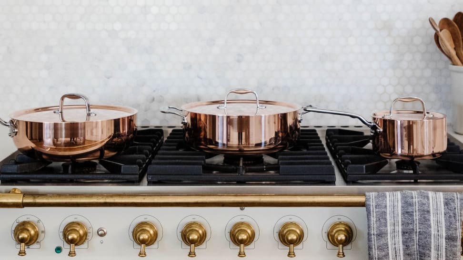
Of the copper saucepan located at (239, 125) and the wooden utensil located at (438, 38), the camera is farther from the wooden utensil.
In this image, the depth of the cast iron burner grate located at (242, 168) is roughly 1.63 meters.
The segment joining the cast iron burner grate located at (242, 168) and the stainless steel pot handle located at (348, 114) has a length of 0.27 meters.
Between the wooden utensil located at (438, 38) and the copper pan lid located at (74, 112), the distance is 0.91 meters.
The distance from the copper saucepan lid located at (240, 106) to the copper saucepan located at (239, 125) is 0.18 meters.
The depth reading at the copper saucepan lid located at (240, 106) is 1.80 meters.
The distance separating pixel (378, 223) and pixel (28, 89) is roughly 1.03 meters.
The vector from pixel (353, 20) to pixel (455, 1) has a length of 0.26 meters.
